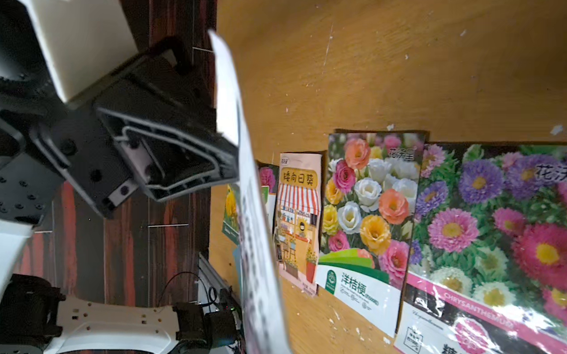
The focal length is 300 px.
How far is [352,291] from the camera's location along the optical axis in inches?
13.16

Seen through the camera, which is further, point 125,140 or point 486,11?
point 486,11

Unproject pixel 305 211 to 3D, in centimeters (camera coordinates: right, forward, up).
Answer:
(2.7, 41.1, -4.5)

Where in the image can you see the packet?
(256,230)

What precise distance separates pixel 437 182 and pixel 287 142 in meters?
0.24

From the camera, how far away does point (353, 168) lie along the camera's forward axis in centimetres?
34.1

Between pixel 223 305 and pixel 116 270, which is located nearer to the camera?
pixel 223 305

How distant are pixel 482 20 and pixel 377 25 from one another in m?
0.10

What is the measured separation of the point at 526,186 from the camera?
0.21 metres

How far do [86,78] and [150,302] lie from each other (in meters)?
0.82

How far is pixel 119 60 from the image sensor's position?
14.6 cm

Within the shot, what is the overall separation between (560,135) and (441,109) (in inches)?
2.98

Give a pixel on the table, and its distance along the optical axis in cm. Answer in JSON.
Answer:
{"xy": [454, 50], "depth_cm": 26.0}

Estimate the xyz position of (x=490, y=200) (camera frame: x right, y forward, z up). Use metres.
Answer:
(0.139, 0.231, -0.016)

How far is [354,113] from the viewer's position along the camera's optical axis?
34.7cm

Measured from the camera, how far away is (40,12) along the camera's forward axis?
0.388 ft

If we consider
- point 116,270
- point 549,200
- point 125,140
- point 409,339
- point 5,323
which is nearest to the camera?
point 125,140

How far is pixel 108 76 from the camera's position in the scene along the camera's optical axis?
144mm

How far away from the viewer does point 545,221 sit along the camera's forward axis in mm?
206
